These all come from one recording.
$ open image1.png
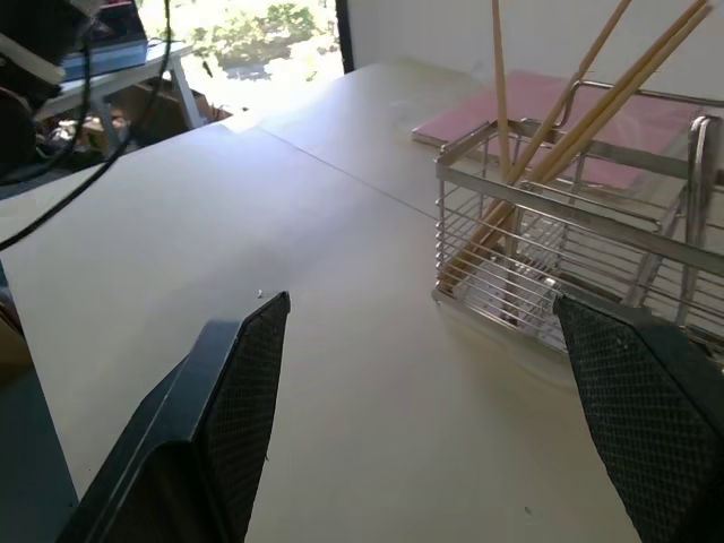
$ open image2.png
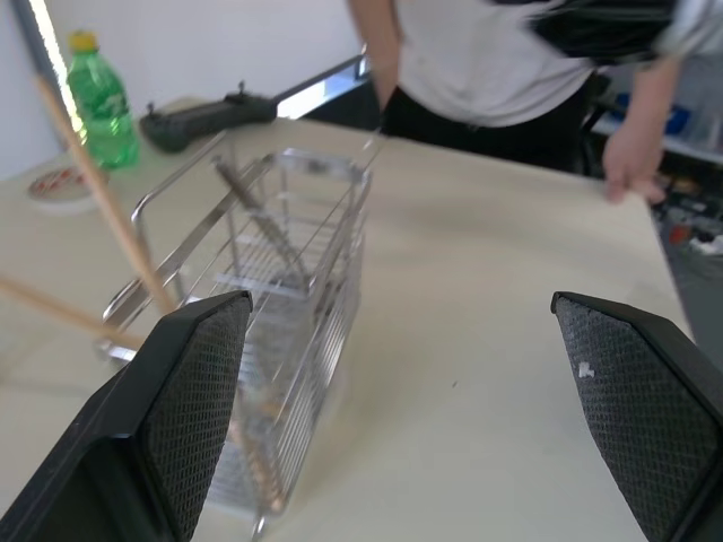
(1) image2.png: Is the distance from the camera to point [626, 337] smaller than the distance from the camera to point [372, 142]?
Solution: Yes
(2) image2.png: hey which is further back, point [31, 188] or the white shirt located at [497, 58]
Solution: The white shirt located at [497, 58]
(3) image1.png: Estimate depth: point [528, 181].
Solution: 30.2 centimetres
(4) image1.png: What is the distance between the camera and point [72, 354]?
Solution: 37.7 centimetres
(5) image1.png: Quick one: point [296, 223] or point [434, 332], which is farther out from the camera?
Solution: Point [296, 223]
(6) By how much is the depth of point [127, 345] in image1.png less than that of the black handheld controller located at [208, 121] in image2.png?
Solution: 28.1 centimetres
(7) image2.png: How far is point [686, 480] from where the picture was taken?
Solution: 6.2 centimetres
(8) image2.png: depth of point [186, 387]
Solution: 6.9 centimetres
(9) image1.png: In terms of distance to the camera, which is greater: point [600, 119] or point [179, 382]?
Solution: Point [600, 119]
